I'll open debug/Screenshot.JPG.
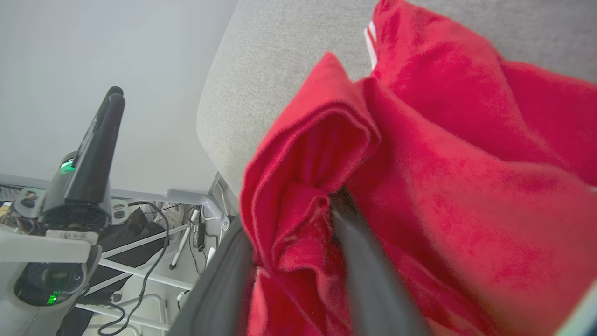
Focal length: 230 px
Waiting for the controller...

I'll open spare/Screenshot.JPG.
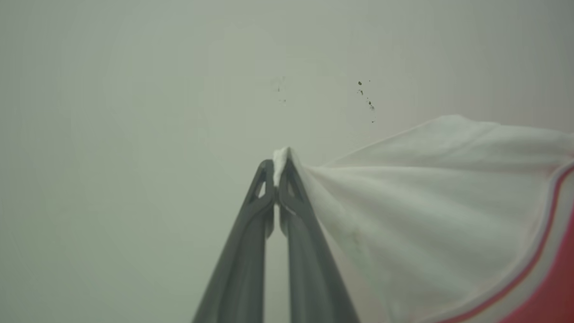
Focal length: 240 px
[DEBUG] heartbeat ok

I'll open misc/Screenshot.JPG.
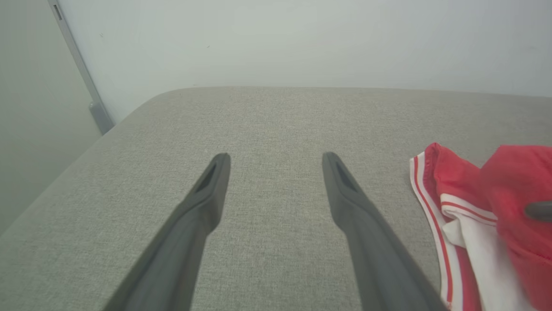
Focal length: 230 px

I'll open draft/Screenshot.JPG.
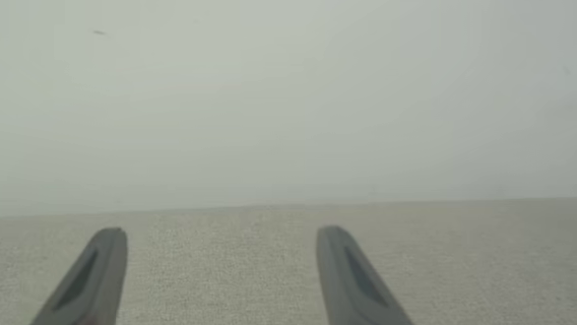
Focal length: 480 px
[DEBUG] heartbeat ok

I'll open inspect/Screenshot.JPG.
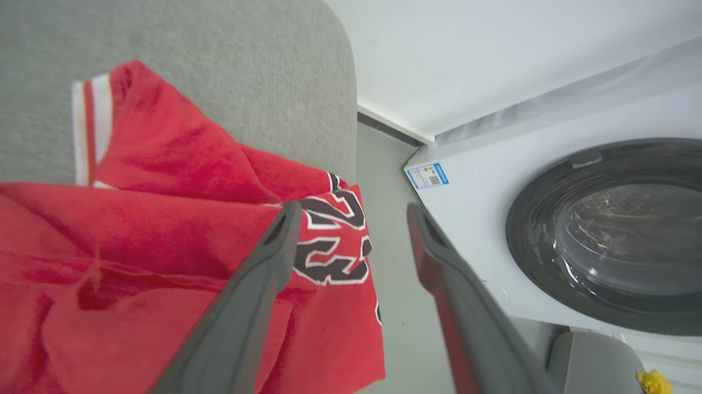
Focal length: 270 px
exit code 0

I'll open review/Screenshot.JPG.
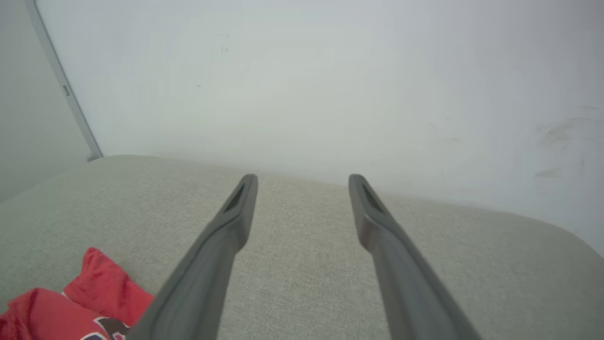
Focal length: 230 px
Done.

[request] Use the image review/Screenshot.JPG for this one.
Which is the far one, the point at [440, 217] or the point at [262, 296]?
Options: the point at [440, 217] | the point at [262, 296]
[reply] the point at [440, 217]
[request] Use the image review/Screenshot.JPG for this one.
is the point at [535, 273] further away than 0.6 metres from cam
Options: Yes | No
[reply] No
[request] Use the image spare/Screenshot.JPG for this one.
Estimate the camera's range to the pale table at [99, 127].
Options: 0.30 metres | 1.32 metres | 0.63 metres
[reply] 0.30 metres
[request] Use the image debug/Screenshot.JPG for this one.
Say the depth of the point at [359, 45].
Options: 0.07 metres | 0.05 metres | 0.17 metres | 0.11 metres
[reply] 0.17 metres
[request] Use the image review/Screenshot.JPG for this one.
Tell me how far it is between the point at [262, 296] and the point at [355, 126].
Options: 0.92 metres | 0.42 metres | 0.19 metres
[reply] 0.42 metres
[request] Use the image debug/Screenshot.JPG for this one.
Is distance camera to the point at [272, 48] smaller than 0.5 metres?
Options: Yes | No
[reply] Yes
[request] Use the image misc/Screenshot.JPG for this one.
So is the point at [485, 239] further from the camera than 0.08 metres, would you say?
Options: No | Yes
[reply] Yes
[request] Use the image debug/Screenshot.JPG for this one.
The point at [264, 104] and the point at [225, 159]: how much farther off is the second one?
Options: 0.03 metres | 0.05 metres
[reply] 0.05 metres
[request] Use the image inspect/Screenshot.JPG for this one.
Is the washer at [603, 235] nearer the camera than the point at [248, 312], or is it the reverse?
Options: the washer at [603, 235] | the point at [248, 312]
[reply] the point at [248, 312]
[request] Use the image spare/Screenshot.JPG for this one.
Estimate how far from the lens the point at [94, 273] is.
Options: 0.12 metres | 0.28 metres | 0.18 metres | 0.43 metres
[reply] 0.28 metres
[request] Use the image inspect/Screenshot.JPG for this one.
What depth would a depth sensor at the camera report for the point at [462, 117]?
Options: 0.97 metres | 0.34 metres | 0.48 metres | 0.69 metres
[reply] 0.69 metres
